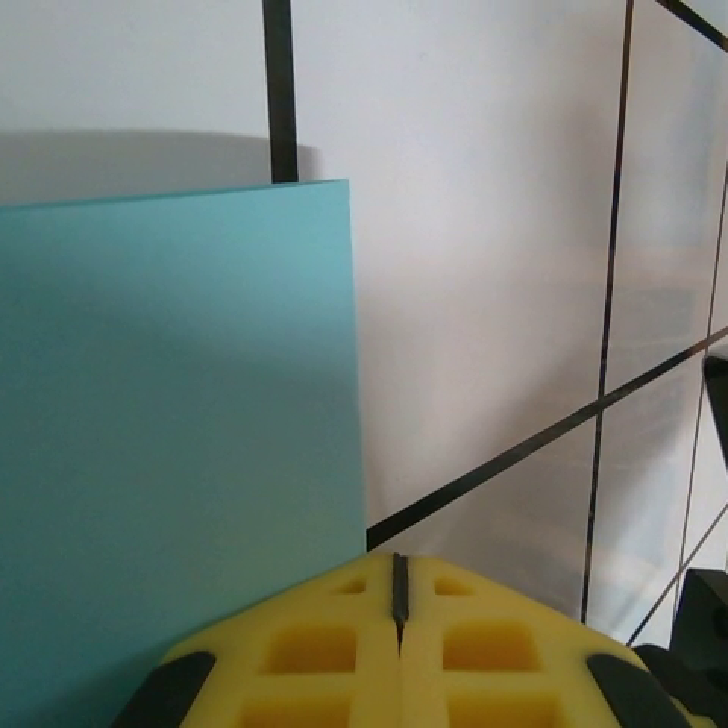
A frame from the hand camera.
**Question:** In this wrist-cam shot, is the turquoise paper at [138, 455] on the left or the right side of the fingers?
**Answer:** For the turquoise paper at [138, 455], it's left.

